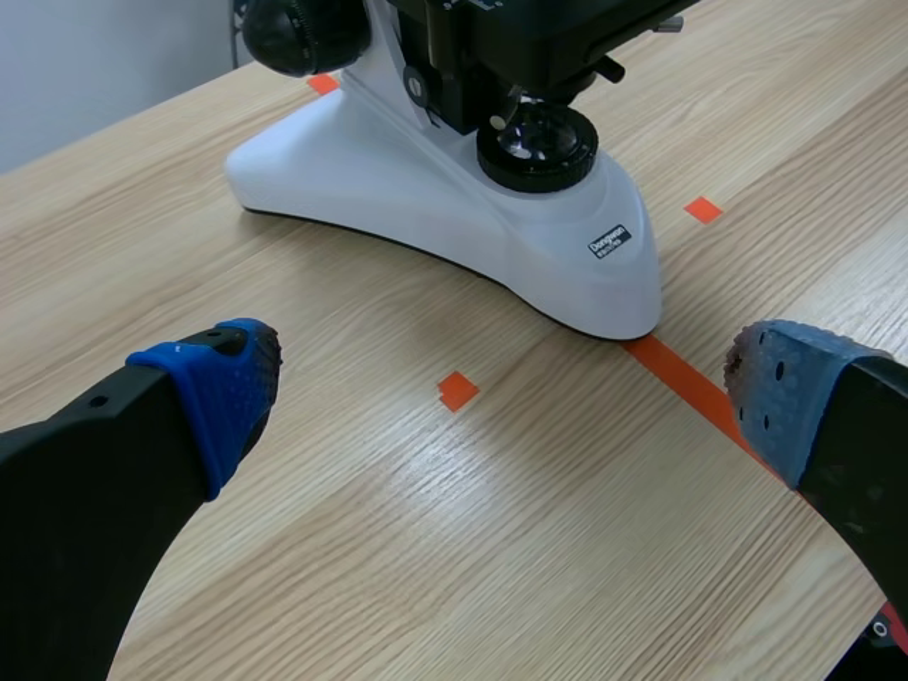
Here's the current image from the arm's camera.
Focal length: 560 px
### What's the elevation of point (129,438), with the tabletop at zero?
20.9 centimetres.

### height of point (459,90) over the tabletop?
11.1 centimetres.

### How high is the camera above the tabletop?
27.6 centimetres.

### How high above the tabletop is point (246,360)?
19.3 centimetres.

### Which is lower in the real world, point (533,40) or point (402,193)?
Point (402,193).

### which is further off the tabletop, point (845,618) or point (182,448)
Point (182,448).

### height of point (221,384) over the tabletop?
19.6 centimetres.

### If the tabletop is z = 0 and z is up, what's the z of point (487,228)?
5.8 centimetres.

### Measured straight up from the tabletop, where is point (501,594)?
0.0 centimetres.

